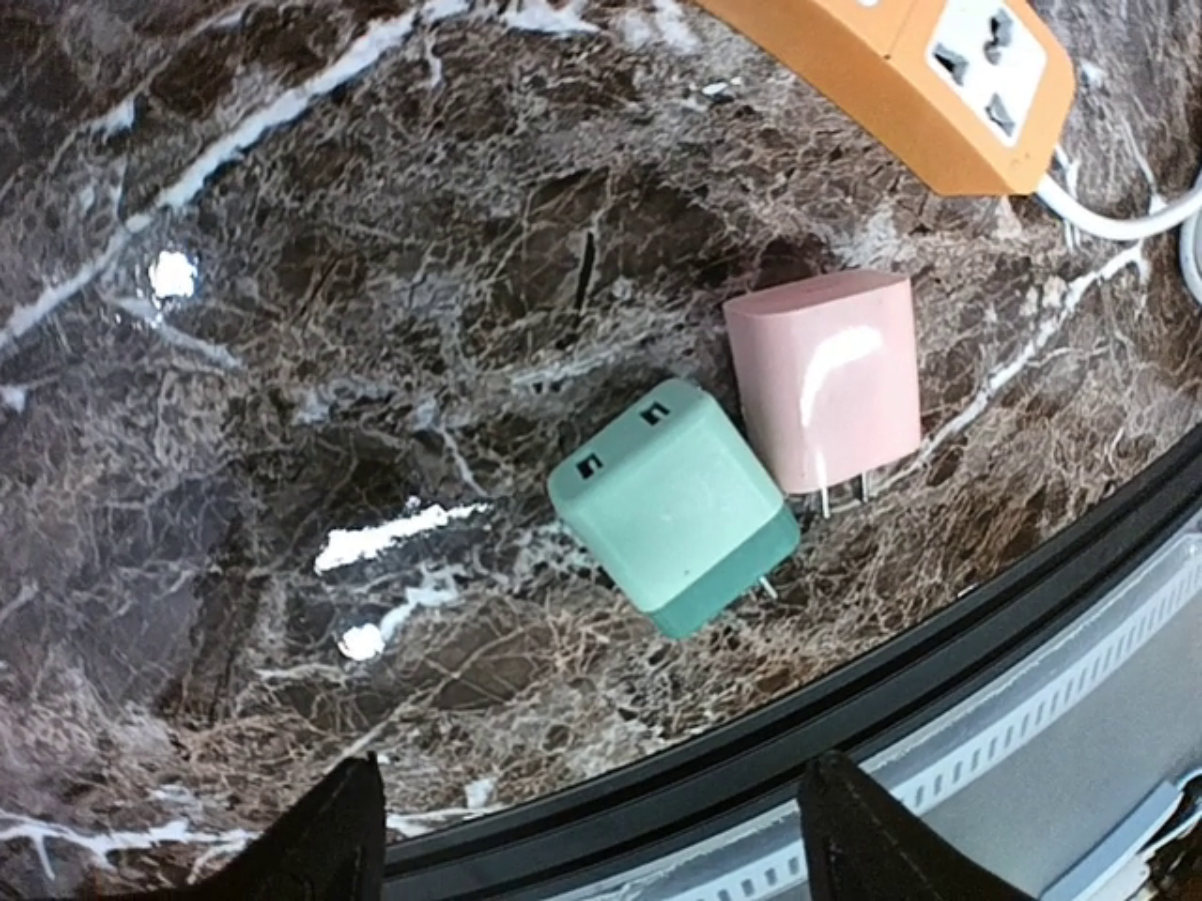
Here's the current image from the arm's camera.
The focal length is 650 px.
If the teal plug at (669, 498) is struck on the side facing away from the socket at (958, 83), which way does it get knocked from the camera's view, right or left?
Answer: Right
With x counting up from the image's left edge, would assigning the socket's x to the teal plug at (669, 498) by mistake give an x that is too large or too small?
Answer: Too large
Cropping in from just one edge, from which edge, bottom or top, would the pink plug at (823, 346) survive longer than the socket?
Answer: Top
